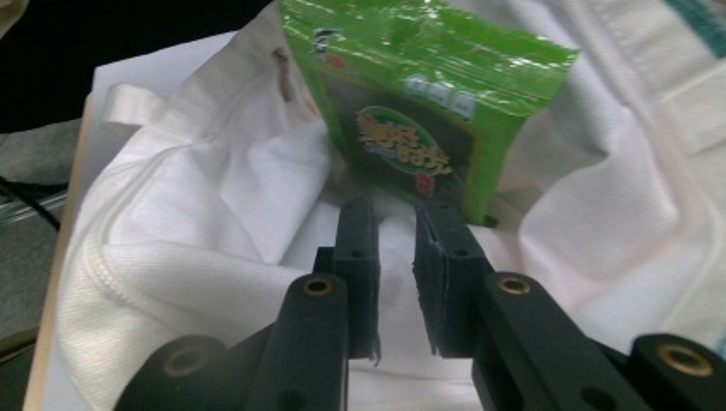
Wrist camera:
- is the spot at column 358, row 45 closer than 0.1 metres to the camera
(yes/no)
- No
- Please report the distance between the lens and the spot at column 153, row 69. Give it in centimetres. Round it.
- Around 39 centimetres
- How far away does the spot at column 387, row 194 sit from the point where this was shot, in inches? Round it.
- Around 10 inches
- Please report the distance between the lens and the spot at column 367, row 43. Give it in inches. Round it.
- Around 6 inches
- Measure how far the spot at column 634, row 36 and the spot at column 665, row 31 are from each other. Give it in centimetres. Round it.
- Around 1 centimetre
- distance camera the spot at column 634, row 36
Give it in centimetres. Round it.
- Around 14 centimetres
